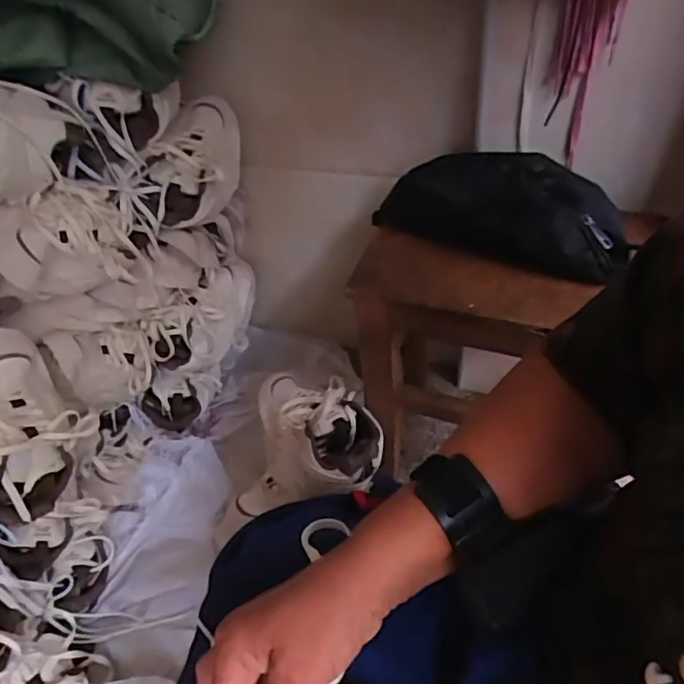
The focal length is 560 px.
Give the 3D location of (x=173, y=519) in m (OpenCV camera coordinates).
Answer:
(-0.262, 0.275, 0.872)

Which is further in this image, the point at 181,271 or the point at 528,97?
the point at 181,271

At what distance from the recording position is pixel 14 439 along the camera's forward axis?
2.053 feet

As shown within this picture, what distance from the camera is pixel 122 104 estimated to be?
2.379 ft

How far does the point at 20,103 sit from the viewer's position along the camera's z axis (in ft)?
2.080

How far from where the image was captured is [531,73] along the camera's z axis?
0.597 metres

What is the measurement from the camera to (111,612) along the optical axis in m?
0.773

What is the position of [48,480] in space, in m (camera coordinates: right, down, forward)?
(-0.344, 0.163, 0.659)

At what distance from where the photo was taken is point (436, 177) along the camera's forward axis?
677 mm

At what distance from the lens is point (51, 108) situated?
0.671 m

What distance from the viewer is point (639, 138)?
24.91 inches

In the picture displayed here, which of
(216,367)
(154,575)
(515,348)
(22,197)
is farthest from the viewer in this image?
(216,367)

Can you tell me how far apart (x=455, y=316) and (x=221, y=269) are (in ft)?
1.523

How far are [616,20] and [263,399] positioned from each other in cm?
62.6

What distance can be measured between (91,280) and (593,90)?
63.6cm

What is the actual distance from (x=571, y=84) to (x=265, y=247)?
583mm

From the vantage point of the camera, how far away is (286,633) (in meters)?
0.287

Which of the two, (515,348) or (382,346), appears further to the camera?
(382,346)

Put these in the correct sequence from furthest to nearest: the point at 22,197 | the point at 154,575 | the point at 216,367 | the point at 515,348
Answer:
the point at 216,367 > the point at 154,575 > the point at 22,197 > the point at 515,348

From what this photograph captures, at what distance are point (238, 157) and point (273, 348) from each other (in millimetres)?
380

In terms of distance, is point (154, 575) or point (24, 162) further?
point (154, 575)

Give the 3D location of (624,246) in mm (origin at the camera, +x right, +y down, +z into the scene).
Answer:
(283, -96, 563)

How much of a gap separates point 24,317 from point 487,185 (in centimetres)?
62.4
